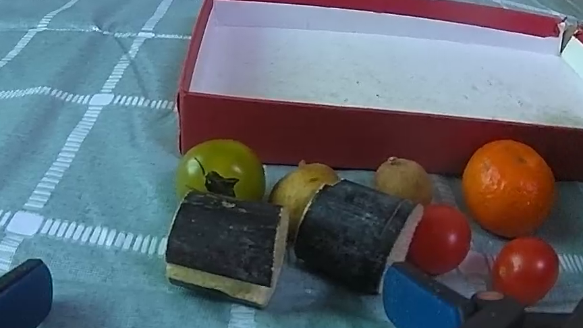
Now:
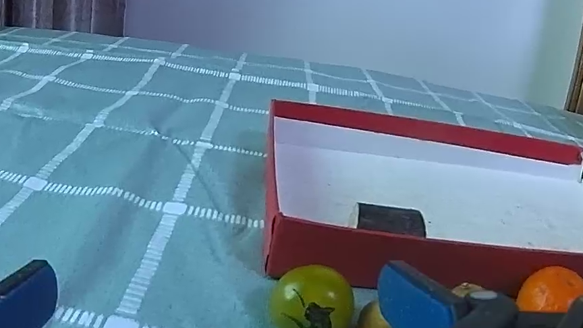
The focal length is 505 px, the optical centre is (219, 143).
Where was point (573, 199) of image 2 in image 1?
[550, 74]
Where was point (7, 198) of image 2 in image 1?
out of view
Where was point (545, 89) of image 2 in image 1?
out of view
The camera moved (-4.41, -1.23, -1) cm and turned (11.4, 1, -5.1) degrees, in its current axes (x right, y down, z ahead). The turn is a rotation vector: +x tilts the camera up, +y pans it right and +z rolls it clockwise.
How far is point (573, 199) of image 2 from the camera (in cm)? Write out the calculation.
Same point in image 1: (550, 74)
Lens distortion: too large to triangulate
Estimated depth ≈ 34.4 cm
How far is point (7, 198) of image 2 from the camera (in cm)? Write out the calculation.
Same point in image 1: out of view, so can't triangulate
Estimated depth ≈ 26.6 cm
